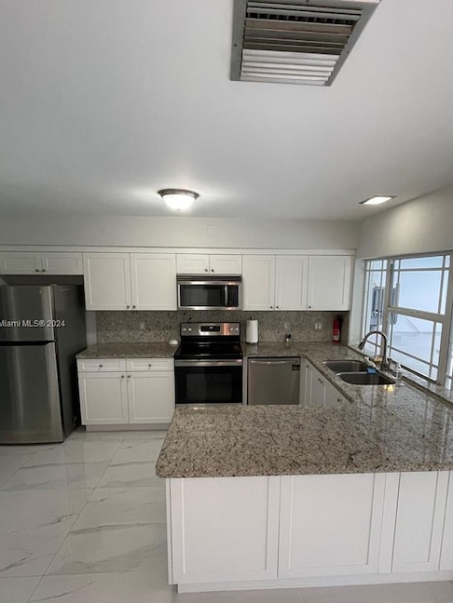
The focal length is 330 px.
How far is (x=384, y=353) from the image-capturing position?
9.20 ft

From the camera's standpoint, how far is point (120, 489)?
2576 mm

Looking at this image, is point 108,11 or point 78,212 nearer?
point 108,11

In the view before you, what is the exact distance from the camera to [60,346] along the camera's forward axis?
3375mm

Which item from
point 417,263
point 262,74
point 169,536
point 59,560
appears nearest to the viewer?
point 262,74

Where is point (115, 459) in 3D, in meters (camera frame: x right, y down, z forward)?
(-1.04, 1.51, 3.06)

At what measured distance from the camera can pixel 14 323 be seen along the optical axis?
10.6ft

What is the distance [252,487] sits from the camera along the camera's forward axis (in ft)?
5.14

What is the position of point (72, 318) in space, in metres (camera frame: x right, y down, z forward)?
(-1.68, 0.21, 3.69)

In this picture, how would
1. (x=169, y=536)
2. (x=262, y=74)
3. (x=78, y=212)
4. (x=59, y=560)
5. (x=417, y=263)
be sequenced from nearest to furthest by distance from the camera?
1. (x=262, y=74)
2. (x=169, y=536)
3. (x=59, y=560)
4. (x=417, y=263)
5. (x=78, y=212)

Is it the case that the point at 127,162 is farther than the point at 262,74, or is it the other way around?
the point at 127,162

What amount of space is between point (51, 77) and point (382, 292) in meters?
3.31

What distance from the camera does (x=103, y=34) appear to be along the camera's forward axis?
96 centimetres

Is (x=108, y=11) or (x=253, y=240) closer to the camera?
(x=108, y=11)

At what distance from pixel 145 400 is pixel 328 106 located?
3254 mm

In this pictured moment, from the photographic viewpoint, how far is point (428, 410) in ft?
6.59

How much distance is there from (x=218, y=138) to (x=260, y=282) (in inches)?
94.4

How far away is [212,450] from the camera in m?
1.56

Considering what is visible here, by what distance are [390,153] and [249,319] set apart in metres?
2.72

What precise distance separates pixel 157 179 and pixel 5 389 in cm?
262

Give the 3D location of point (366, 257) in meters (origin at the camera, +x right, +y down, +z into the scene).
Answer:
(1.57, -0.48, 3.61)

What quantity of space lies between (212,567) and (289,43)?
7.17ft

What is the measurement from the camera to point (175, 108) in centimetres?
134
